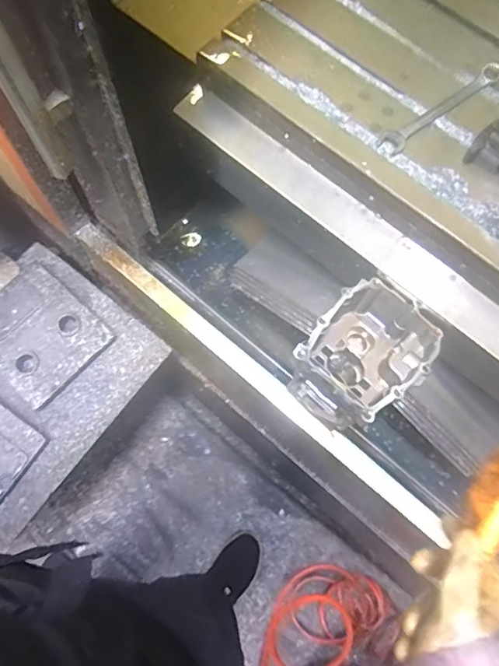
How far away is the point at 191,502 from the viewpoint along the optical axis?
1.37 meters

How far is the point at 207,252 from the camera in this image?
1281 mm

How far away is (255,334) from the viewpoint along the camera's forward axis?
1.22 meters

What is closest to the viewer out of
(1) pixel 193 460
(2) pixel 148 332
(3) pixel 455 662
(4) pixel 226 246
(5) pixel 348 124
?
(3) pixel 455 662

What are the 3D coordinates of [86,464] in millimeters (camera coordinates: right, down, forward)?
(-437, 354, 1400)

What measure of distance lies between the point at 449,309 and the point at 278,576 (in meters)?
0.82

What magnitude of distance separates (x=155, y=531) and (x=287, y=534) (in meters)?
0.34

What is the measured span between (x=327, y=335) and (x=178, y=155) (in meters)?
0.61

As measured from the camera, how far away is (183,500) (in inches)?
54.31

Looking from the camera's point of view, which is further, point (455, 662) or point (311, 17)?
point (311, 17)

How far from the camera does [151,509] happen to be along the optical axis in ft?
4.53

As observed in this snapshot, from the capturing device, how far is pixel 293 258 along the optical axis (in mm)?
1073

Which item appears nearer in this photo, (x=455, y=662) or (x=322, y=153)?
(x=455, y=662)

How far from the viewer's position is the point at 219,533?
1330mm

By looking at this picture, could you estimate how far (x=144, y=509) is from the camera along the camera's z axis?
1.38m

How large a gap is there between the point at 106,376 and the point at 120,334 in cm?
9.0

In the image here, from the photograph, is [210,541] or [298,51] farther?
[210,541]

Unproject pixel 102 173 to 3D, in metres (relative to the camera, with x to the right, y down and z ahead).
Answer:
(-0.233, -0.253, 0.828)

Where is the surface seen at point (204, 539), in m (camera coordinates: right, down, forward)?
(-0.114, 0.526, 1.327)

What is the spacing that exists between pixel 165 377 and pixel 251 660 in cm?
71.6

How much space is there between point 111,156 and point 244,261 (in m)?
0.41

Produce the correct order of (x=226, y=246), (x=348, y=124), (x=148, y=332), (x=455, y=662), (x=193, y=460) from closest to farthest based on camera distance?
(x=455, y=662), (x=348, y=124), (x=148, y=332), (x=226, y=246), (x=193, y=460)

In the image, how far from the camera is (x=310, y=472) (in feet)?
3.75
